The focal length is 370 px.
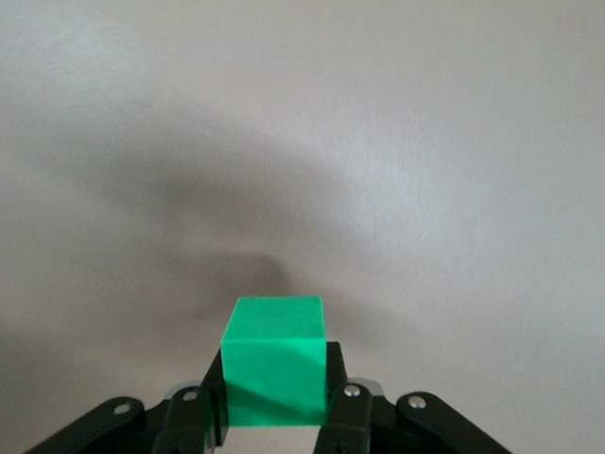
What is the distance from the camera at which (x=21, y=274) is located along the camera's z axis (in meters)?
0.21

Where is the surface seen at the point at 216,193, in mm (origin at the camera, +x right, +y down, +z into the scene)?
(-49, -19, 207)

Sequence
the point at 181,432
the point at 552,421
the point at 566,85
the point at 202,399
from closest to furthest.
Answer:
the point at 181,432 → the point at 202,399 → the point at 566,85 → the point at 552,421

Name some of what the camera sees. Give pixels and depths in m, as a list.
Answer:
- green cube (274,364): 0.120 m

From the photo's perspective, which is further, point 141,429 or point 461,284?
point 461,284

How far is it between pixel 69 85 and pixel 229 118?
0.09m

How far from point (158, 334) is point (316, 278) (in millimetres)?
100

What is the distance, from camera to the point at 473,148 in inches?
7.91

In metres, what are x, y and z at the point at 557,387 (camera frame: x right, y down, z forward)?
(0.154, 0.096, 0.218)

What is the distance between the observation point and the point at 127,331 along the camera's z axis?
0.22 m

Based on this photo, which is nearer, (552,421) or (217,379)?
(217,379)

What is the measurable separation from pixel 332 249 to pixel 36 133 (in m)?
0.18

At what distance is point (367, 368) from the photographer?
0.717ft

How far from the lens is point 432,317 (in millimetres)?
214

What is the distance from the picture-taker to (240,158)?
204mm

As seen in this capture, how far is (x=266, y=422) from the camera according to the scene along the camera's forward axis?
12.3cm

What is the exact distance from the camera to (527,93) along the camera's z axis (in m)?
0.20

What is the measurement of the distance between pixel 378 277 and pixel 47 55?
220 millimetres
